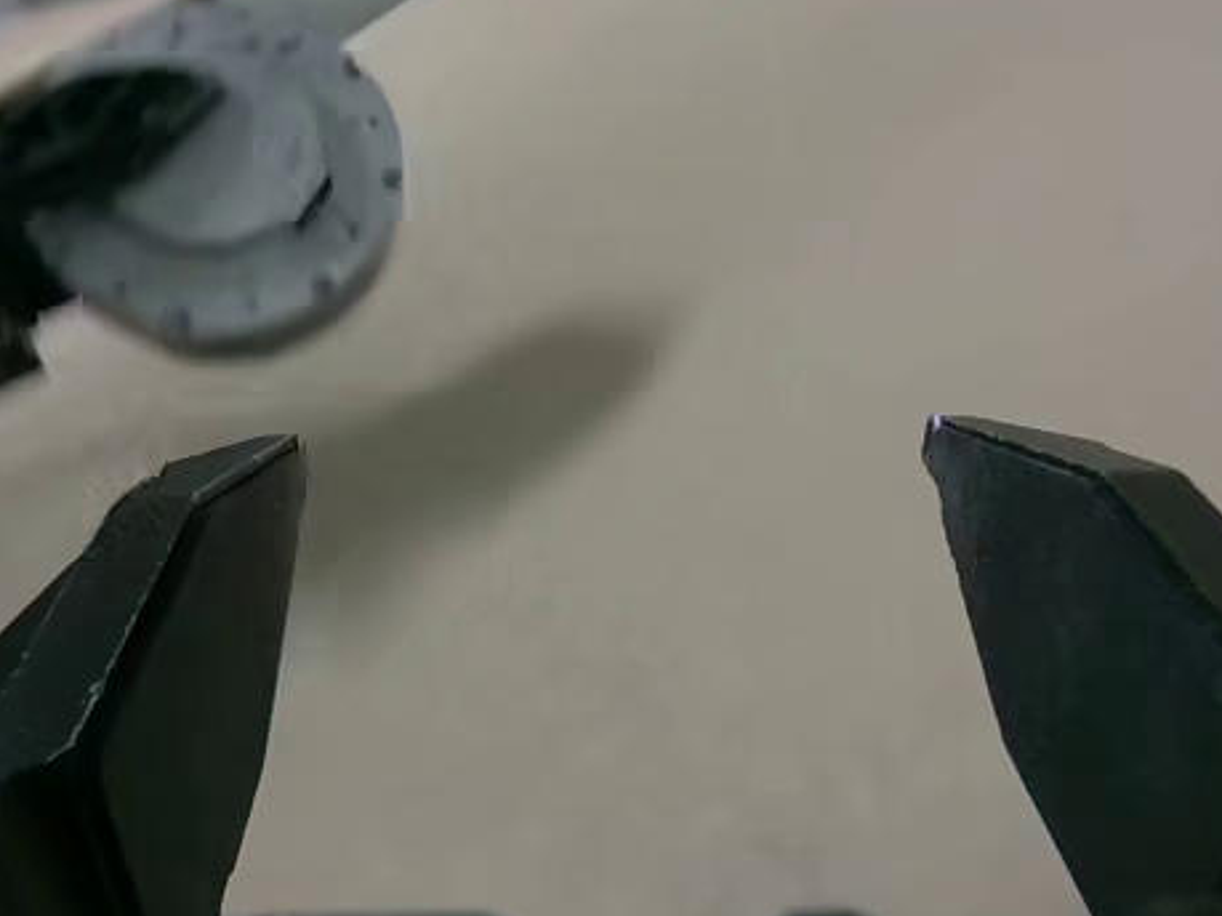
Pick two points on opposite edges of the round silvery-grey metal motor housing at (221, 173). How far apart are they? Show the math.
Actual span ~ 8.1 cm
Endpoints: (195, 353), (246, 11)
Apparent span = sqrt((246 - 195)**2 + (353 - 11)**2) = 346 px
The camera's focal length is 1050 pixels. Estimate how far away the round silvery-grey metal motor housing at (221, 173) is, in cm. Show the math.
Distance from the camera = focal length * actual span / apparent span = 1050 * 8.1 / 346 = 24.6 cm
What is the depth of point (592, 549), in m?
0.24
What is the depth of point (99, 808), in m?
0.06
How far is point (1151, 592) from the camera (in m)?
0.07
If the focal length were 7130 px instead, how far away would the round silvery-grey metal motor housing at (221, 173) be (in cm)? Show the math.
Distance from the camera = focal length * actual span / apparent span = 7130 * 8.1 / 346 = 166.9 cm
